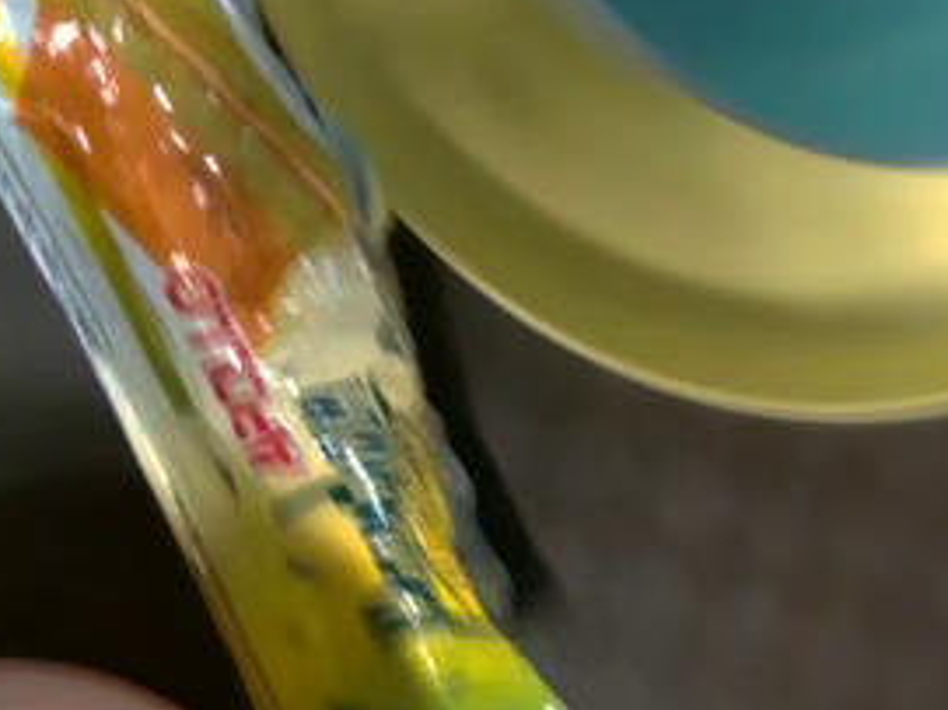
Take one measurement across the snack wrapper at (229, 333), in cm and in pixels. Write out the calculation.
True size ≈ 4.1 cm
Endpoints: (109, 396), (376, 258)
Size in pixels = √((376 - 109)² + (396 - 258)²) = 301 px
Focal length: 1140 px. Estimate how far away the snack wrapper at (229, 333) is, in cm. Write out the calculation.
Depth = focal length × true size / size in pixels = 1140 × 4.1 / 301 = 15.5 cm
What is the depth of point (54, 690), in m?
0.16
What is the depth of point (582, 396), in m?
0.18
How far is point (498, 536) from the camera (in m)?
0.18
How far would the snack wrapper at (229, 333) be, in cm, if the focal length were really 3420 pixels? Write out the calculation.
Depth = focal length × true size / size in pixels = 3420 × 4.1 / 301 = 46.6 cm
